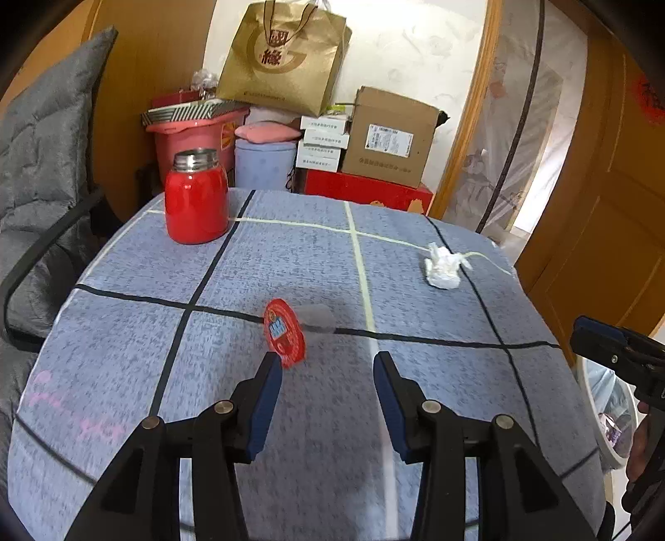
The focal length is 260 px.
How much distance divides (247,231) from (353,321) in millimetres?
175

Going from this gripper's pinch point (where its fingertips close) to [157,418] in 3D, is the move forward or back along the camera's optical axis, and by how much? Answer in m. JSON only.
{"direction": "back", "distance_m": 0.067}

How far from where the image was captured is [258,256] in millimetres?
264

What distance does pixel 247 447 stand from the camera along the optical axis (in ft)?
0.20

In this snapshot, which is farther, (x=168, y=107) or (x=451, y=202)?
(x=451, y=202)

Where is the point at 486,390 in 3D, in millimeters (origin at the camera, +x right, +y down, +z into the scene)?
(141, 89, 185)

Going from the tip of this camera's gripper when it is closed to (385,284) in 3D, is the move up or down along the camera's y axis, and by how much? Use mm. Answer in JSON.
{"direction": "up", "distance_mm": 42}

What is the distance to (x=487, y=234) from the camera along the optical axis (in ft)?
4.08

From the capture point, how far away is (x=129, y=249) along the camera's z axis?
233 millimetres

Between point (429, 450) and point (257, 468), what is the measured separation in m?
0.11

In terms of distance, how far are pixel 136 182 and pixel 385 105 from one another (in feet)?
2.30

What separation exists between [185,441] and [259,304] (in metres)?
0.16

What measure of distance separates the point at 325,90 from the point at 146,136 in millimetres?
497

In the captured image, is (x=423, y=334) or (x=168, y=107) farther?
(x=168, y=107)

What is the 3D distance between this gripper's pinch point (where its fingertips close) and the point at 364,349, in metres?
0.08

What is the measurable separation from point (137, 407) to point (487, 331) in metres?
0.33

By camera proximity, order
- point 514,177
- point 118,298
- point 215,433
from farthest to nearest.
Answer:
1. point 514,177
2. point 118,298
3. point 215,433

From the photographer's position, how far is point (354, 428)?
150 mm

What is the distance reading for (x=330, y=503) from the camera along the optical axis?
0.361 feet

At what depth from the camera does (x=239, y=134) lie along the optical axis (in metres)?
0.62

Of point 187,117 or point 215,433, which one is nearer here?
point 215,433

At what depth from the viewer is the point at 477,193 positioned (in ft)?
3.60

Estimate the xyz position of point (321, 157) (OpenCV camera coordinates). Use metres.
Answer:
(-0.024, -0.369, 0.643)

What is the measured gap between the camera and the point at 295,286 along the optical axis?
239 mm

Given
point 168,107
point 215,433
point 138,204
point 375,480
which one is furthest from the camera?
point 138,204

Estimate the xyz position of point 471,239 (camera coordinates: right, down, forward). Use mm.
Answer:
(257, -94, 407)

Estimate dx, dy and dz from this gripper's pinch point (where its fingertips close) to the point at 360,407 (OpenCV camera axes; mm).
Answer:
(21, 45, 32)
